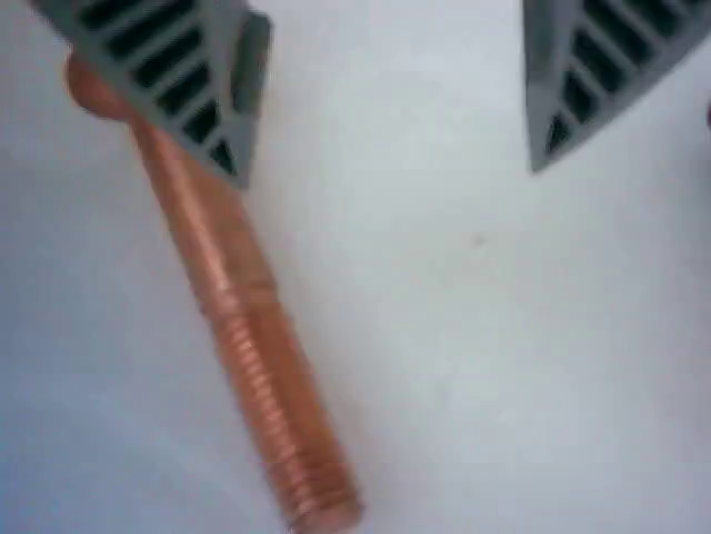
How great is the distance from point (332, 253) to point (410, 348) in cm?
4.4

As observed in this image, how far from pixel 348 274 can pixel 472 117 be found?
5.6cm

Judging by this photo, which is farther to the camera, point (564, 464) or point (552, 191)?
point (564, 464)

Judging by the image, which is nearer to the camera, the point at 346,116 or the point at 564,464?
the point at 346,116

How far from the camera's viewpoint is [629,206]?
0.140 metres

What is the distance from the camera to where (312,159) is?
0.132 m

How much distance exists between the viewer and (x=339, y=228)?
14.3cm

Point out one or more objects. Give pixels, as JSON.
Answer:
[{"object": "gripper-side bolt", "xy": [239, 335]}]

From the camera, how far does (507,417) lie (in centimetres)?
18.0

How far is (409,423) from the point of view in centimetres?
18.2

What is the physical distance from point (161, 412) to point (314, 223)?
0.308ft

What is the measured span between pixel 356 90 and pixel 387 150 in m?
0.017

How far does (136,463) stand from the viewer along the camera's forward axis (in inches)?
7.63

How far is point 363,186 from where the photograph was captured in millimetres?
136

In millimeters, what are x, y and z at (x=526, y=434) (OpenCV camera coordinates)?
(66, 63, 184)

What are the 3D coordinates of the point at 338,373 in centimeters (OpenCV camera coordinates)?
(-0.2, 3.8, 17.1)

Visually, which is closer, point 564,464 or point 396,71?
point 396,71

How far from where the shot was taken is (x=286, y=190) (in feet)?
0.449
